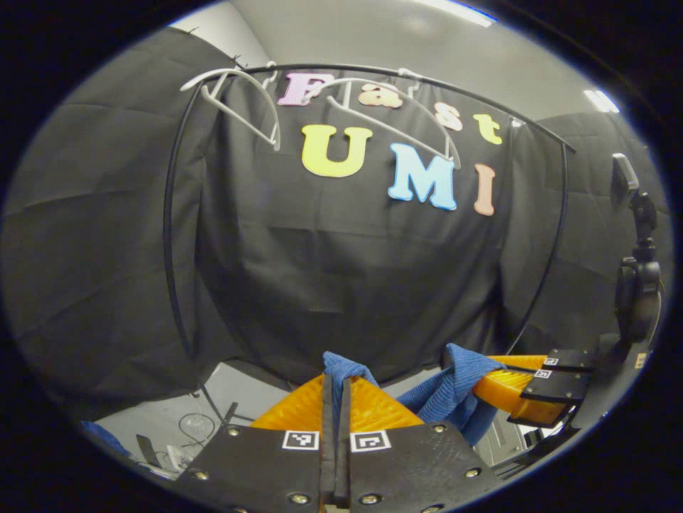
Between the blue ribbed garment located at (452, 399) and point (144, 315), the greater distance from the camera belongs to point (144, 315).
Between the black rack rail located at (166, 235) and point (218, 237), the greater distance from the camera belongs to point (218, 237).
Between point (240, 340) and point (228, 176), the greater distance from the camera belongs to point (240, 340).
